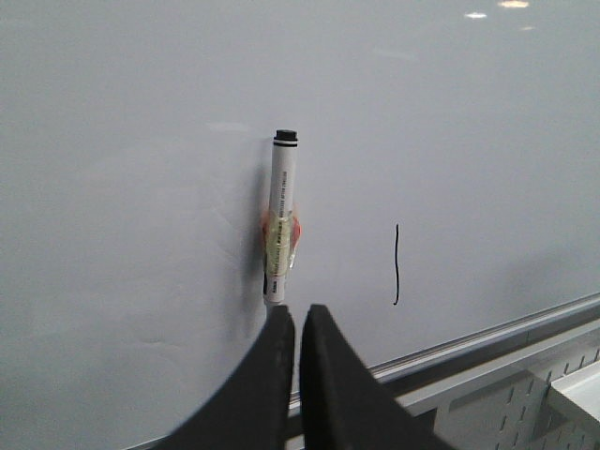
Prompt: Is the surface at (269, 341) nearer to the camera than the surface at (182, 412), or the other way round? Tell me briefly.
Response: The closer one is the surface at (269, 341).

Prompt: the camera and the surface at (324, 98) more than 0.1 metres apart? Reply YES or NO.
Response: YES.

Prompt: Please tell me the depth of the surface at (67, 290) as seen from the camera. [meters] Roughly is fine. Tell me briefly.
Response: Somewhere near 0.26 metres.

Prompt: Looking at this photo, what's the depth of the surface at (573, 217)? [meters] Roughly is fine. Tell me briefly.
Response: 0.51 metres.

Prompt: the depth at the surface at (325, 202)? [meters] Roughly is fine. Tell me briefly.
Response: Around 0.33 metres.

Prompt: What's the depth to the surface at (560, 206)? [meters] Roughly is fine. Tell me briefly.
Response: Somewhere near 0.49 metres.

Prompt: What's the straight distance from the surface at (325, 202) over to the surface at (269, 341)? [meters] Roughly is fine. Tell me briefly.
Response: I'd say 0.24 metres.

